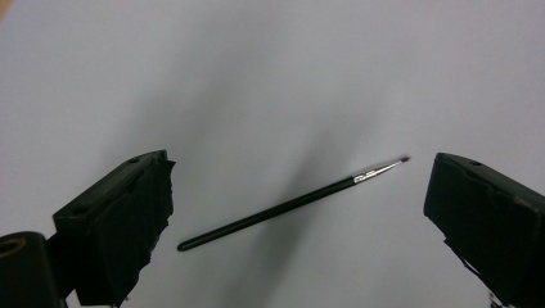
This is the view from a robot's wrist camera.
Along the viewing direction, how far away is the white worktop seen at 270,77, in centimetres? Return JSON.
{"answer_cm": 17.1}
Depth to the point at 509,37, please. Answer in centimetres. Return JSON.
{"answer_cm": 16.3}
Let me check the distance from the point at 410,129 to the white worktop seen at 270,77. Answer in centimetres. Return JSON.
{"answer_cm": 8.9}
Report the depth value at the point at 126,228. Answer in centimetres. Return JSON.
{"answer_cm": 6.8}
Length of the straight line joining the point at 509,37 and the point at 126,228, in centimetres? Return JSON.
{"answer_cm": 21.7}
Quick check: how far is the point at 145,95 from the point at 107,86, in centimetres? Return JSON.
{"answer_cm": 2.7}
